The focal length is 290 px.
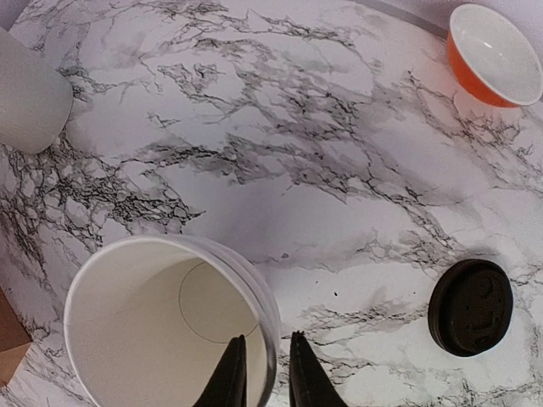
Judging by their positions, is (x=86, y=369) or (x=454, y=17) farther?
(x=454, y=17)

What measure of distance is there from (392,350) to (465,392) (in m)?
0.107

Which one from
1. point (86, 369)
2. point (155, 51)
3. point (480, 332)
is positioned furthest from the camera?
point (155, 51)

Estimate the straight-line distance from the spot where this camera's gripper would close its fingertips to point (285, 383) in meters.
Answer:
0.163

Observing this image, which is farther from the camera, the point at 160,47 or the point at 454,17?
the point at 160,47

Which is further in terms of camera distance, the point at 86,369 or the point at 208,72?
the point at 208,72

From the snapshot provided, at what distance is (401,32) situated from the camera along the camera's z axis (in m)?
0.258

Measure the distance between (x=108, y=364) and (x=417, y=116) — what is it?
0.298 metres

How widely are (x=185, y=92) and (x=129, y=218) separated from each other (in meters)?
0.131

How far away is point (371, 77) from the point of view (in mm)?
252

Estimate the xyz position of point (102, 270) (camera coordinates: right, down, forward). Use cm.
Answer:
(-6.5, 2.8, 10.3)

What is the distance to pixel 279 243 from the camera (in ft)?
0.776

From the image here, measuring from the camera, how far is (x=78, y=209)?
0.843 feet

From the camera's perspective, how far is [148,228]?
0.248 m

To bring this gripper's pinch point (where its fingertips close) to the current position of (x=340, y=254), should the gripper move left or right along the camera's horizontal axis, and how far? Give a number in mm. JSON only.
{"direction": "right", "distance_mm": 61}

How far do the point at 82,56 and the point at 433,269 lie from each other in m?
0.451

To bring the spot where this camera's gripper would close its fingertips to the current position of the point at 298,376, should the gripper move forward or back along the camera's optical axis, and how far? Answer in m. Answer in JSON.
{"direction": "back", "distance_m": 0.022}

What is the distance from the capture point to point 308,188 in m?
0.241

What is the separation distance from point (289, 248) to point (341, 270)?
0.046 metres

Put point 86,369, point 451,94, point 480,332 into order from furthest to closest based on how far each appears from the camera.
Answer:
point 451,94, point 480,332, point 86,369

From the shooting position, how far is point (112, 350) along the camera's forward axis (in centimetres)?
11.2

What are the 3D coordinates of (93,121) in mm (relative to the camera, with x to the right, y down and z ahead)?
(-183, -85, 271)

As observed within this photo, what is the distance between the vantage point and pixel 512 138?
0.231 meters

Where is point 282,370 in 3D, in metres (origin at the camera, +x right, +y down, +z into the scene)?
(0.015, 0.143, 0.220)

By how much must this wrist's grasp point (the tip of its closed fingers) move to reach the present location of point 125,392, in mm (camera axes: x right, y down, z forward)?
(-65, 35, 10)

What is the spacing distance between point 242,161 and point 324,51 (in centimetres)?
13.9

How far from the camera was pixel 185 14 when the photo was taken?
282mm
